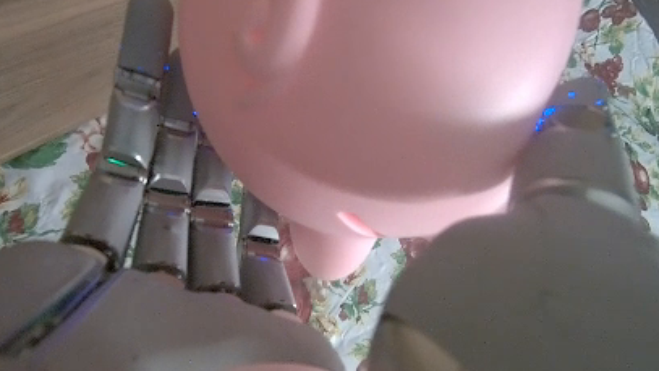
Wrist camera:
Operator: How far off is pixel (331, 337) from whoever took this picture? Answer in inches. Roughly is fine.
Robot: 18
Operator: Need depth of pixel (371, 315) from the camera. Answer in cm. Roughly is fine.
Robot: 49
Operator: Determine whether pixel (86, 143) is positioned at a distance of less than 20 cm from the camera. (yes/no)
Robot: no
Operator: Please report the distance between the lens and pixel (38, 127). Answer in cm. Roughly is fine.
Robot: 34
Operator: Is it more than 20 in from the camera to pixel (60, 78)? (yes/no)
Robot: no
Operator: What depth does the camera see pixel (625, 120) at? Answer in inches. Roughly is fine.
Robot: 32
